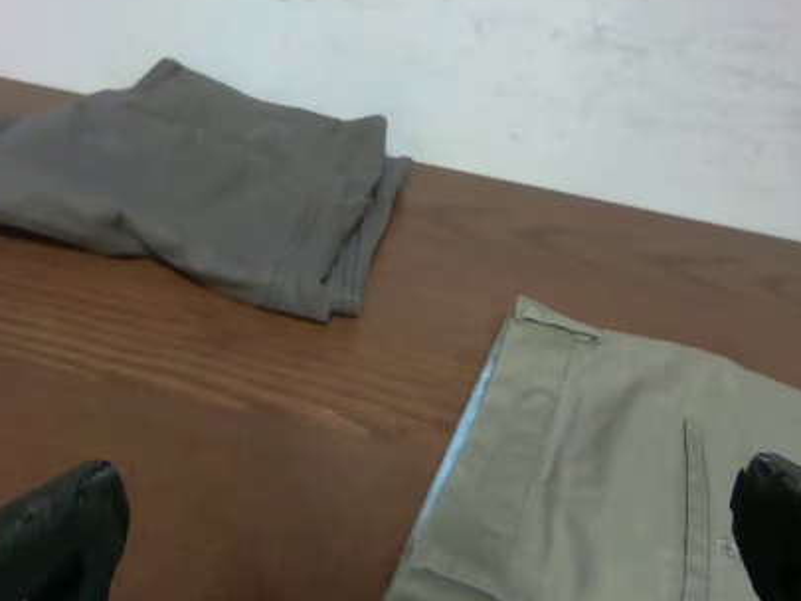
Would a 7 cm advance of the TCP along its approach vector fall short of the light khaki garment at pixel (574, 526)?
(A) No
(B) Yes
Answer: B
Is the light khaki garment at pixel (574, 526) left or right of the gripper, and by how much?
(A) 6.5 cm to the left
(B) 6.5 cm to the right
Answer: B
